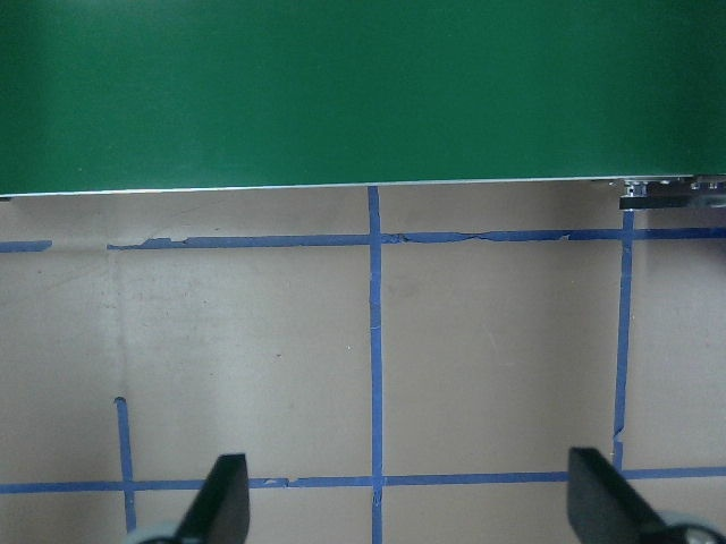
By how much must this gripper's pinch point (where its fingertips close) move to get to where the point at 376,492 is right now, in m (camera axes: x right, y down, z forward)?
(-0.001, 0.162, 0.364)

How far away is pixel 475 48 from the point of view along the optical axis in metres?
0.403

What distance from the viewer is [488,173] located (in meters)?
0.412

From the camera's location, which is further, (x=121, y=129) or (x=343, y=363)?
(x=343, y=363)

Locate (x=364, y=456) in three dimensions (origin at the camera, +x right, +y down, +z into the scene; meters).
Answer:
(-0.001, 0.181, 0.519)

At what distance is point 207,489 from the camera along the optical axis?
12.5 centimetres

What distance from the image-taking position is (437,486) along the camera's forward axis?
1.718ft

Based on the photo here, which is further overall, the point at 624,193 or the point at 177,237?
the point at 177,237

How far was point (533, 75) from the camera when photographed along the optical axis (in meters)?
0.405

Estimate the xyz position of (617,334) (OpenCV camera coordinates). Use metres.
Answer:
(0.241, 0.060, 0.505)

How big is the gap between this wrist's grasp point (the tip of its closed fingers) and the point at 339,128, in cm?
30.2

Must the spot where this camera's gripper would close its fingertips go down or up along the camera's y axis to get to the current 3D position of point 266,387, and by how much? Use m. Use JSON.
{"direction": "down", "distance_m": 0.053}

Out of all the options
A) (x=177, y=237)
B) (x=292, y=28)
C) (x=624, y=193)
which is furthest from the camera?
(x=177, y=237)

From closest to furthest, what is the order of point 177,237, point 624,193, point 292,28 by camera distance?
1. point 292,28
2. point 624,193
3. point 177,237

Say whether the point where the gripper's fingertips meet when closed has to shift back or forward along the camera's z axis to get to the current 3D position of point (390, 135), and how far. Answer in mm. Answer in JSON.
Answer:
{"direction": "forward", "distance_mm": 249}

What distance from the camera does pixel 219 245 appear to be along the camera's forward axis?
1.609ft

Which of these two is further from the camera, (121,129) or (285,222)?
(285,222)

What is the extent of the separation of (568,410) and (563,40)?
336 mm

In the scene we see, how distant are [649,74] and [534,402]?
1.001ft

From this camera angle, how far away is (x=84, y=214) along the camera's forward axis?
485mm

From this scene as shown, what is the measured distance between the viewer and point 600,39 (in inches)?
15.84

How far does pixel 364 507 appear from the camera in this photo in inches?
20.70

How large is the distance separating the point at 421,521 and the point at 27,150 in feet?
1.592

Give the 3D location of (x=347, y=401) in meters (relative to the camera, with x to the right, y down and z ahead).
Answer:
(-0.017, 0.126, 0.512)

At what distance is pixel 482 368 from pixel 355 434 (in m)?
0.139

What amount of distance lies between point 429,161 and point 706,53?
0.229 metres

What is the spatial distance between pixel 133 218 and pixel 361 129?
23.2 cm
